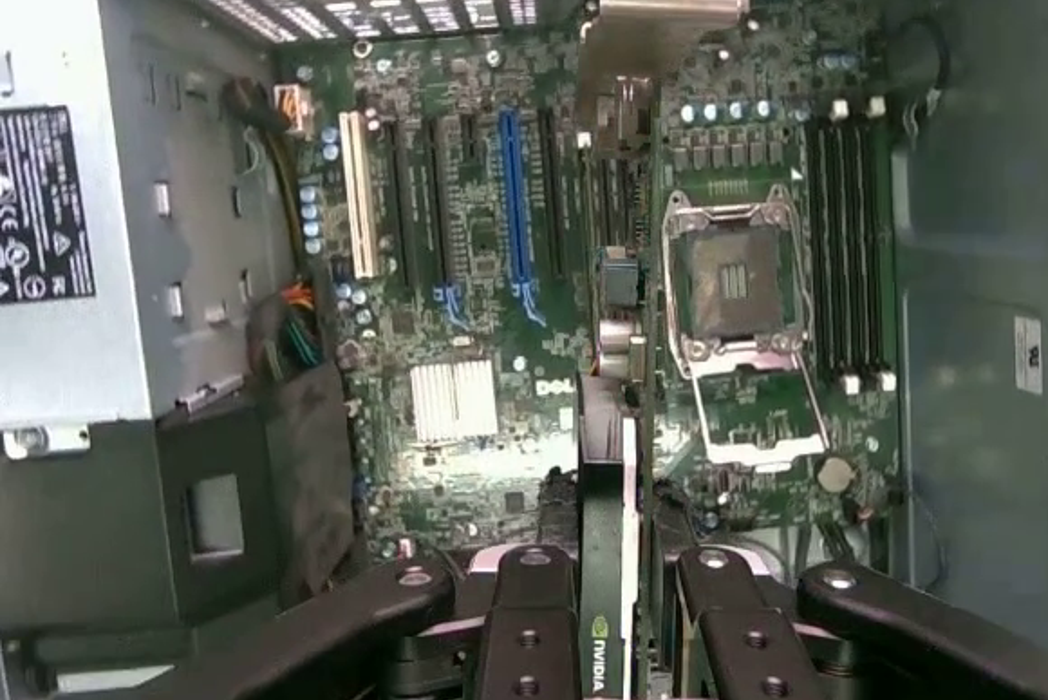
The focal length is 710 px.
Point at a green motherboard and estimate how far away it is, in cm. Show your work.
Location: (454, 400)
Opposite edges: (338, 304), (889, 237)
Apparent size = sqrt((889 - 338)**2 + (304 - 237)**2) = 555 px
Real size ~ 30.3 cm
Distance from the camera = focal length * real size / apparent size = 710 * 30.3 / 555 = 38.8 cm
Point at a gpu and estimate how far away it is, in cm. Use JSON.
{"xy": [609, 527], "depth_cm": 13.0}
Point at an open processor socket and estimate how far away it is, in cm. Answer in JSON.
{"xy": [732, 275], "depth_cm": 39.1}
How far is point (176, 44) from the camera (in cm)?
27.9
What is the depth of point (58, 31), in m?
0.23
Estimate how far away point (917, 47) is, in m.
0.35
